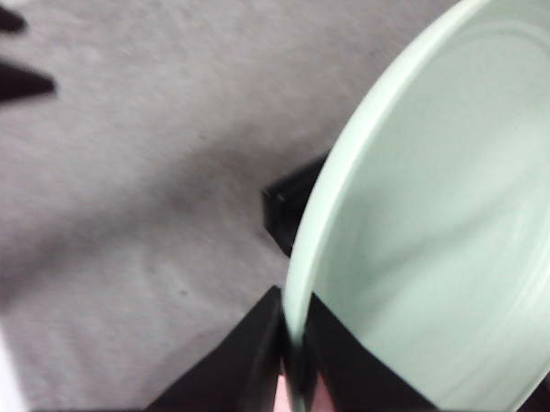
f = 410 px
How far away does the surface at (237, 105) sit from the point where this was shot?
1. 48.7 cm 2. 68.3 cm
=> 1.
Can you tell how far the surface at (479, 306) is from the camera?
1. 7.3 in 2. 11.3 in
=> 1.
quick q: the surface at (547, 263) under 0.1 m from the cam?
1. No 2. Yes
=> 1.
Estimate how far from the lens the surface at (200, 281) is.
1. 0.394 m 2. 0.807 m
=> 1.
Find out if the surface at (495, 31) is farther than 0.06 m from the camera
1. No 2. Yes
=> 2.
